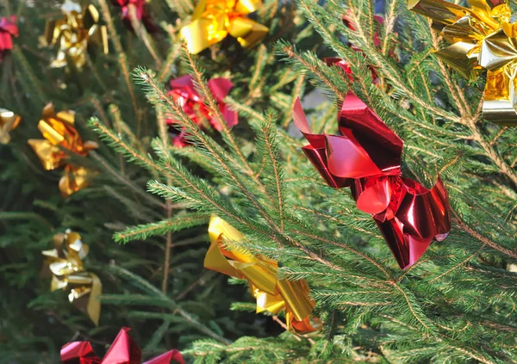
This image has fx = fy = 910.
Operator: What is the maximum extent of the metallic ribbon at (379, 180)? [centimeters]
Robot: 16.8 cm or so.
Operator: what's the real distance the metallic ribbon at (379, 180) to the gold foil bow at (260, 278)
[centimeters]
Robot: It comes to 20.4 cm.
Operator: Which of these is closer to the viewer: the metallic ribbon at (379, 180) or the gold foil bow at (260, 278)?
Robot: It's the metallic ribbon.
